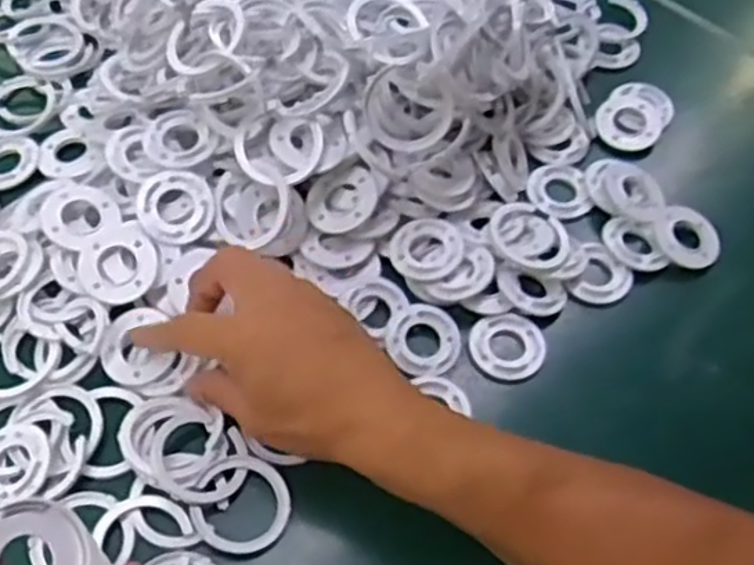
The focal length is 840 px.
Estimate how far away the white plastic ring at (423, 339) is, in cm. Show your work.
Edges: (383, 340), (461, 340)
True span: about 4.5 cm
Span in the image = 461 - 383 = 78 px
Depth = focal length * true span / span in the image = 840 * 4.5 / 78 = 48.5 cm
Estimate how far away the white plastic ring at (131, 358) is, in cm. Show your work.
Edges: (139, 306), (139, 390)
True span: about 4.6 cm
Span in the image = 390 - 306 = 84 px
Depth = focal length * true span / span in the image = 840 * 4.6 / 84 = 46.0 cm
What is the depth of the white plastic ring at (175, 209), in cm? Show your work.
Edges: (135, 209), (215, 209)
True span: about 4.6 cm
Span in the image = 215 - 135 = 80 px
Depth = focal length * true span / span in the image = 840 * 4.6 / 80 = 48.3 cm
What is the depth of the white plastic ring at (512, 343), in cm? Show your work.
Edges: (468, 347), (546, 347)
True span: about 4.6 cm
Span in the image = 546 - 468 = 78 px
Depth = focal length * true span / span in the image = 840 * 4.6 / 78 = 49.5 cm
